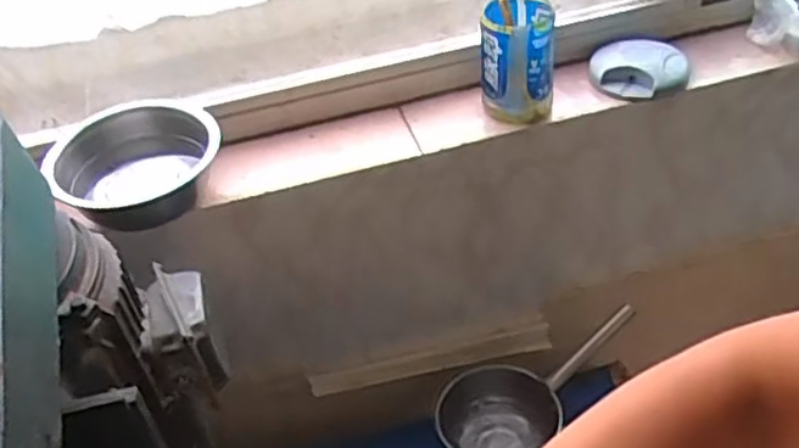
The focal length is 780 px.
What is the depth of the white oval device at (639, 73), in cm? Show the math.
Endpoints: (588, 69), (691, 70)
True size ≈ 13.0 cm
Apparent size = √((691 − 588)² + (70 − 69)²) = 103 px
Depth = focal length × true size ÷ apparent size = 780 × 13.0 ÷ 103 = 98.4 cm
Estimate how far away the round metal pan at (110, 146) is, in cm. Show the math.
Endpoints: (41, 165), (210, 164)
True size ≈ 19.5 cm
Apparent size = √((210 − 41)² + (165 − 164)²) = 169 px
Depth = focal length × true size ÷ apparent size = 780 × 19.5 ÷ 169 = 90.0 cm
